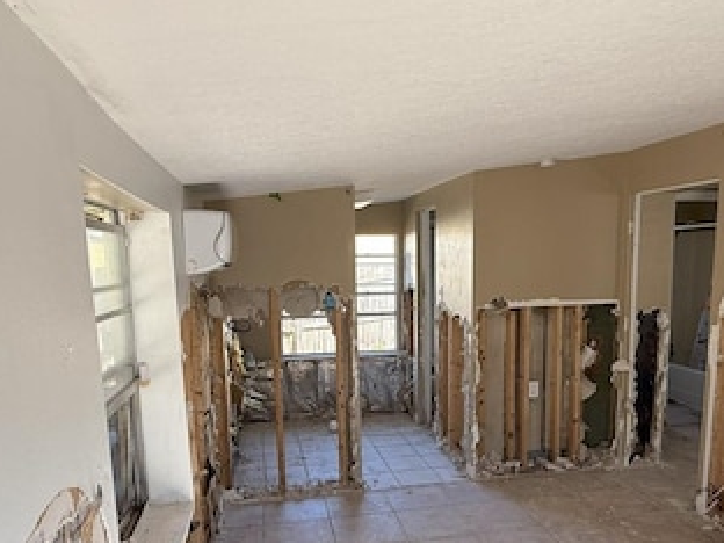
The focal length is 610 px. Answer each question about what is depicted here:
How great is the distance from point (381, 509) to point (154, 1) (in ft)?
13.1

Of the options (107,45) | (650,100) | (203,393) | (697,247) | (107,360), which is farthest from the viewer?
(697,247)

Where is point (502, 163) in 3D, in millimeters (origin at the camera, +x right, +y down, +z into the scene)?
(1113, -799, 4877)

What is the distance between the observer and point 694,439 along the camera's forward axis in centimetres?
577

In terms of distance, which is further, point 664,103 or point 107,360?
point 664,103

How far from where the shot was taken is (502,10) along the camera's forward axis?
162 cm

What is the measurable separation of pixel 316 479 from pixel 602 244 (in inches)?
126

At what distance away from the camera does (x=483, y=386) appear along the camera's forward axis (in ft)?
17.2

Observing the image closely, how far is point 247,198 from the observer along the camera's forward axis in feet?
17.0

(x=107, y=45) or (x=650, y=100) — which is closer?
(x=107, y=45)

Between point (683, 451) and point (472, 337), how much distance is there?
7.85ft

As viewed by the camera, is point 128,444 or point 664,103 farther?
point 664,103

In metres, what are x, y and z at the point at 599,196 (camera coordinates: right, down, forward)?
(2.04, -0.60, 5.24)

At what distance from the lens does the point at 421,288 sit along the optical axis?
7106 millimetres

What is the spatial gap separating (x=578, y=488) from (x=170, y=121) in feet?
13.6

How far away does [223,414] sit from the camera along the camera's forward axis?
16.0 feet

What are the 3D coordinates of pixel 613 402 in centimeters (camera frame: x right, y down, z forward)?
(232, 122, 535)

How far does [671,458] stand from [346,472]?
9.86ft

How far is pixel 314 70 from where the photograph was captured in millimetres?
1895

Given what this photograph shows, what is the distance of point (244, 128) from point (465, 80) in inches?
34.8

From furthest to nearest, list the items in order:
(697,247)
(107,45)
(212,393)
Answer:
(697,247) > (212,393) > (107,45)

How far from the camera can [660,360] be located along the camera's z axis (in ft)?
16.9

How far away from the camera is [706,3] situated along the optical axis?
1.77m
